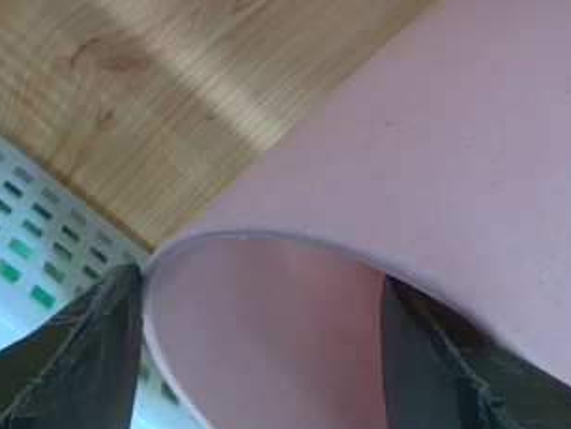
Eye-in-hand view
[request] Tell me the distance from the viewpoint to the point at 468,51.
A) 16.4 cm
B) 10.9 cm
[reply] A
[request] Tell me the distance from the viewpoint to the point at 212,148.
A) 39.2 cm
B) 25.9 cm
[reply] B
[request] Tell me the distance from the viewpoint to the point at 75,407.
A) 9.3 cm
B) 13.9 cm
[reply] A
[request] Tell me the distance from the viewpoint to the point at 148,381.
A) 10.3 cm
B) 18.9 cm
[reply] B
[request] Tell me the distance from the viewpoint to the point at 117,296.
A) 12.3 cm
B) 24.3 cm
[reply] A
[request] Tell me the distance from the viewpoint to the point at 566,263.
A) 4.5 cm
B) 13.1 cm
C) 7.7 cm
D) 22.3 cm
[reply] B
